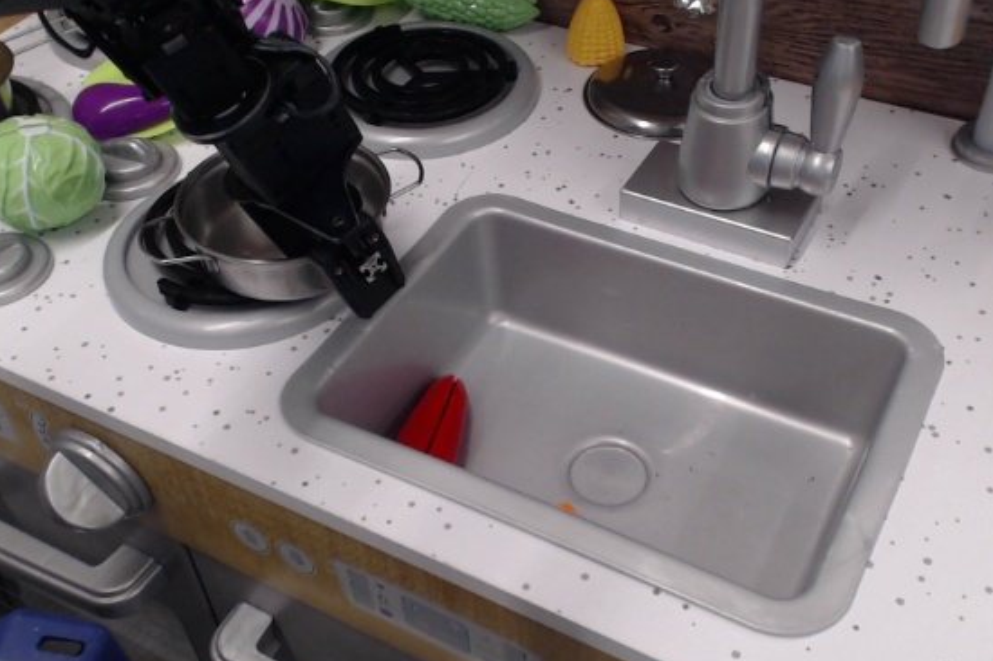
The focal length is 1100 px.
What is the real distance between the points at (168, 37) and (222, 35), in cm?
1.9
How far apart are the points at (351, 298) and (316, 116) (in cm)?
7.4
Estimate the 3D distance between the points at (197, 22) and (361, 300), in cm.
12.8
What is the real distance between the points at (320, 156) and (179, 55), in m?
0.072
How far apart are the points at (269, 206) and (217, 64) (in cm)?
6.7
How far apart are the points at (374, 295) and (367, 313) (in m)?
0.009
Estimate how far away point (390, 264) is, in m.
0.456
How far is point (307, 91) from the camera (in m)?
0.412
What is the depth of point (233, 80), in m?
0.389
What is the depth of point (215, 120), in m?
0.396
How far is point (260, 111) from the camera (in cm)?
39.6
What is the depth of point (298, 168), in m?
0.427
